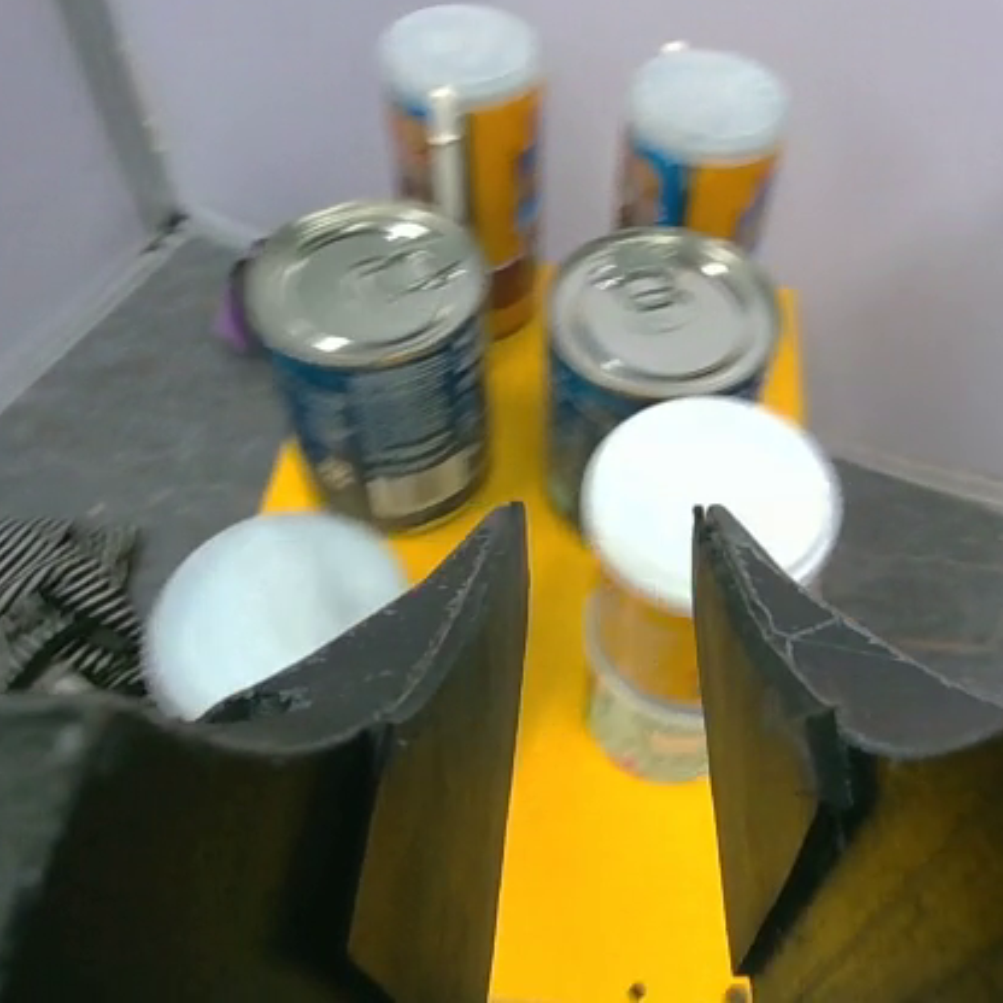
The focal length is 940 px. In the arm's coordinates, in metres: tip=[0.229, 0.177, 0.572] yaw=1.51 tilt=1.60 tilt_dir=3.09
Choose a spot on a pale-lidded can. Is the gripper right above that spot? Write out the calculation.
Pale-lidded can: at (365, 297)
Where the gripper would land: (578, 899)
Error right in the image ≈ -0.083 m
Error up in the image ≈ 0.169 m
Image right, in the arm's axes = (cos(yaw), sin(yaw)) = (cos(1.51), sin(1.51)) = (0.061, 0.998)
Image up, in the arm's axes = (-sin(yaw), cos(yaw)) = (-0.998, 0.061)
Move = error right × image right + error up × image up = -0.083 × (0.061, 0.998) + 0.169 × (-0.998, 0.061) = (-0.174, -0.073) m
Target = tip + move = (0.229, 0.177) + (-0.174, -0.073) = (0.055, 0.104) m
Length of the move = √((-0.174)² + (-0.073)²) = 0.189 m
Lined up (within 0.02 m)? 0.189 ≥ 0.02, so no
